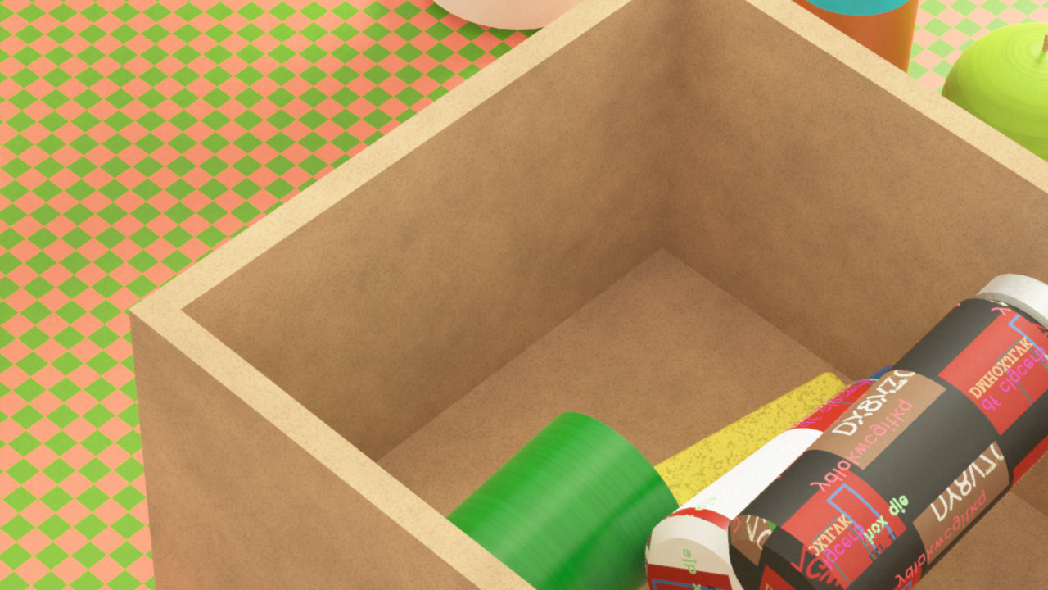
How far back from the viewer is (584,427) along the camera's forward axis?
46.76 inches

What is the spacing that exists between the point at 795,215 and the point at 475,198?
0.146 metres

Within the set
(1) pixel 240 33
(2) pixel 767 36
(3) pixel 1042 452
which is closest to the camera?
(3) pixel 1042 452

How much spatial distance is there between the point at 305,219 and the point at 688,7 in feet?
0.693

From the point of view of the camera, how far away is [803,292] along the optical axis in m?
1.337

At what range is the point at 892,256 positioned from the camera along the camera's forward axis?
4.197ft

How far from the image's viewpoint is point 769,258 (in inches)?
52.82

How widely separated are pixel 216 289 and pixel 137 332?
33 millimetres

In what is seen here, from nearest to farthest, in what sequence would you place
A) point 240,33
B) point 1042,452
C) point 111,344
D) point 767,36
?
point 1042,452, point 767,36, point 111,344, point 240,33

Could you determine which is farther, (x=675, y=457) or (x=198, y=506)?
(x=675, y=457)

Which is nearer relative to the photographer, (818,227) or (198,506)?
(198,506)

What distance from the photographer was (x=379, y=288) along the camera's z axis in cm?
123.3

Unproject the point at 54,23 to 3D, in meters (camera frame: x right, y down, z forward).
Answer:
(-0.223, -0.129, 1.491)

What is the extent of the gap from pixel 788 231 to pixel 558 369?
115 mm

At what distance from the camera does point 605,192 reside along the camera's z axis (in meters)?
1.329

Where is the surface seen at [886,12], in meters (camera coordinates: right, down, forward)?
(0.156, -0.121, 1.347)

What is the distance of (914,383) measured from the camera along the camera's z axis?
111.3 cm

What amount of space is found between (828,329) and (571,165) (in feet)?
0.447

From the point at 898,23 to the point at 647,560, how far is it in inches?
12.23

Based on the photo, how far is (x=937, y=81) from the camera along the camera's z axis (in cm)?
148.0

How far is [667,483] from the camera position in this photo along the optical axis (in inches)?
49.35

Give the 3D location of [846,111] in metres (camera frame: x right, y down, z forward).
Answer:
(0.128, -0.073, 1.251)
